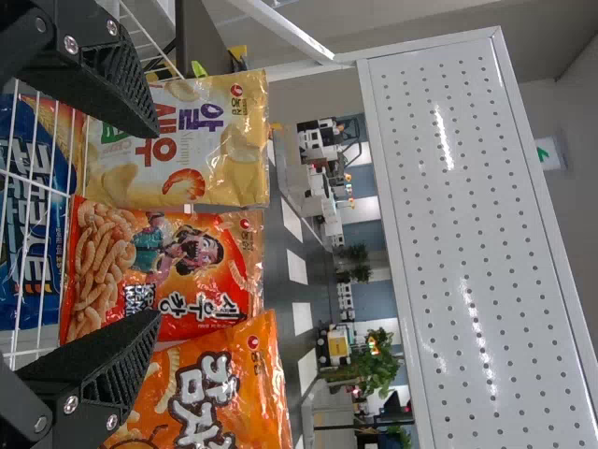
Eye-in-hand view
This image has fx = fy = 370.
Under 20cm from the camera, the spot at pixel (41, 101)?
No.

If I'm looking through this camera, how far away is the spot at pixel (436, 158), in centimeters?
About 45.6cm from the camera.

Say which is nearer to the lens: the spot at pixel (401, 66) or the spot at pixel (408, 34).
The spot at pixel (401, 66), it seems.

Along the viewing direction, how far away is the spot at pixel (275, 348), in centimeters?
I'd say 41.6cm.

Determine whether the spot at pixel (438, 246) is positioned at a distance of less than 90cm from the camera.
Yes.

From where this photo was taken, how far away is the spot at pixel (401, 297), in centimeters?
The spot at pixel (401, 297) sits about 42.1cm away.

